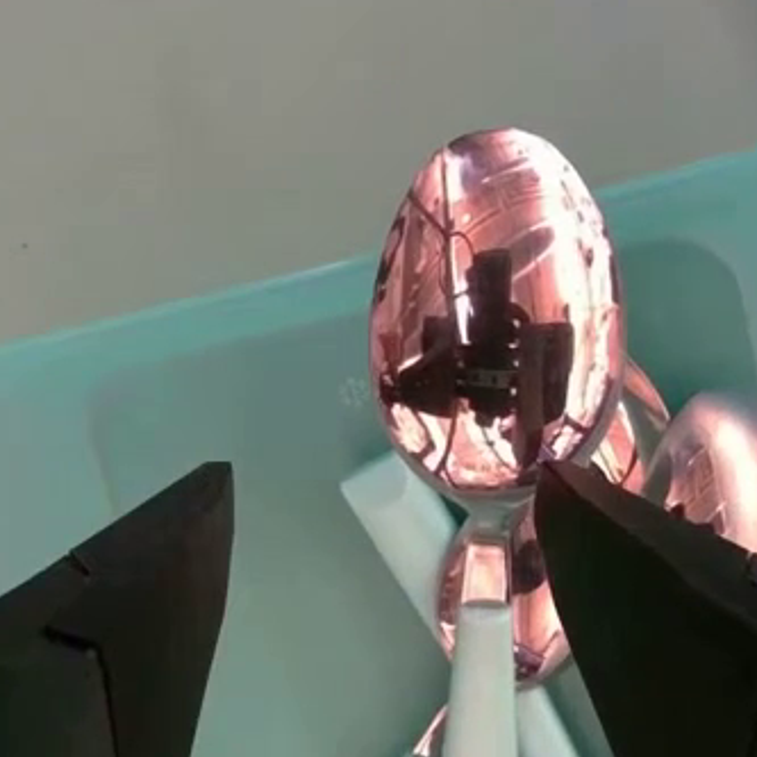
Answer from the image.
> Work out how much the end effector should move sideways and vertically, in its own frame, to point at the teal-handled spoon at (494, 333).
0.014 metres to the right; 0.022 metres up
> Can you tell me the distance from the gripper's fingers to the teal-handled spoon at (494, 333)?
0.030 metres
